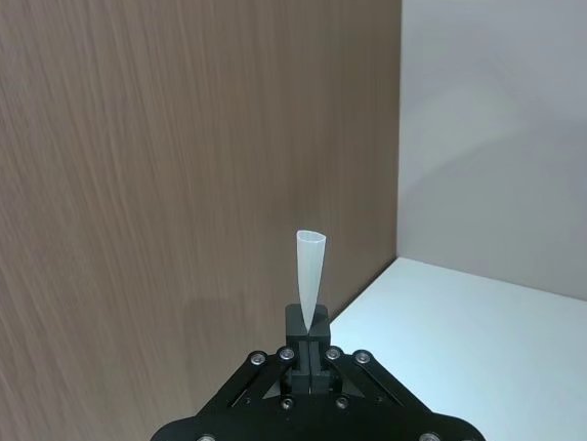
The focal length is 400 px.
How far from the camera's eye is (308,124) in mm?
458

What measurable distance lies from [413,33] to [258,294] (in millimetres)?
436

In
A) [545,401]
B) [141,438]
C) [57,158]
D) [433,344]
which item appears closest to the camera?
[57,158]

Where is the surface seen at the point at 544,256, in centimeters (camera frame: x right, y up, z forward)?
(37.2, -5.4, 59.4)

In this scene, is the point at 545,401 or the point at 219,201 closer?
the point at 219,201

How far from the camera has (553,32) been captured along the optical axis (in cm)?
49.5

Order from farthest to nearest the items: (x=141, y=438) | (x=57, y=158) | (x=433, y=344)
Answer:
(x=433, y=344) → (x=141, y=438) → (x=57, y=158)

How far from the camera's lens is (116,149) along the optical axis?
27.9cm

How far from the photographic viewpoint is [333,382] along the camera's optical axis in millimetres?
151

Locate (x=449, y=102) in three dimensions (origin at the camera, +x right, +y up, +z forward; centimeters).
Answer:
(22.8, 17.3, 59.3)

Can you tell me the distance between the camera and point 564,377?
448 mm

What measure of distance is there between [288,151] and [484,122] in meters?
0.318

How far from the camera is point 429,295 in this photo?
2.044ft

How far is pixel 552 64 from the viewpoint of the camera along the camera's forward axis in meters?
0.507

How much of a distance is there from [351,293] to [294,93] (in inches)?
12.93

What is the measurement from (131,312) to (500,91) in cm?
53.4

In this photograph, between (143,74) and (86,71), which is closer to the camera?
(86,71)

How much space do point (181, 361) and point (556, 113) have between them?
0.542 meters

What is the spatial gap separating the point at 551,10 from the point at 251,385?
0.569m

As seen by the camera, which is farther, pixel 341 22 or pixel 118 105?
pixel 341 22

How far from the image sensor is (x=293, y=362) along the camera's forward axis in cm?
15.2

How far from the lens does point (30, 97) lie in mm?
232

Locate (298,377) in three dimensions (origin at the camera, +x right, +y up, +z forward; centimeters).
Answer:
(0.2, -5.9, 15.0)
